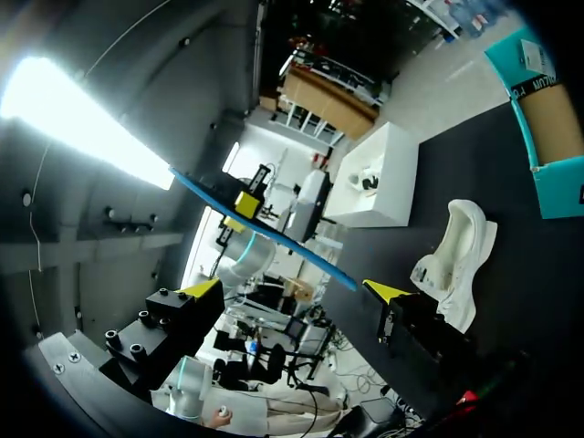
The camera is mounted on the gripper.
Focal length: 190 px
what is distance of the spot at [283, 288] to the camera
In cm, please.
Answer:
Approximately 445.9 cm
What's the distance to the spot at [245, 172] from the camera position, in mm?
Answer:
Approximately 4758 mm
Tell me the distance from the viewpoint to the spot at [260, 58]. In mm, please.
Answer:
Approximately 3108 mm
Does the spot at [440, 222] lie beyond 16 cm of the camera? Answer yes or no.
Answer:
Yes
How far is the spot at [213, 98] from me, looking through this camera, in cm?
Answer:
Approximately 370.1 cm
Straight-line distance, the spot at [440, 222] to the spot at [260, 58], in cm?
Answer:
Approximately 446.8 cm
